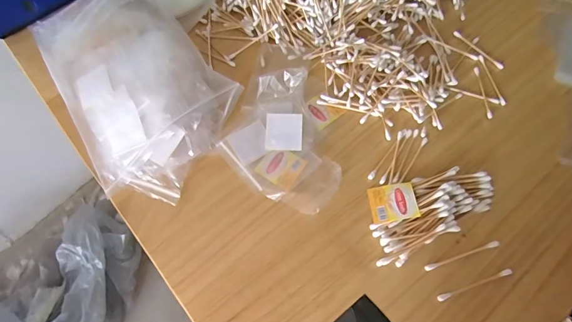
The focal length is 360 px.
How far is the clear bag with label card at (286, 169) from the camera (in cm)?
37.8
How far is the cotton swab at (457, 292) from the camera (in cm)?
32.0
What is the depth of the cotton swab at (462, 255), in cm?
33.2
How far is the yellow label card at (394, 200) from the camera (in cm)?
35.3
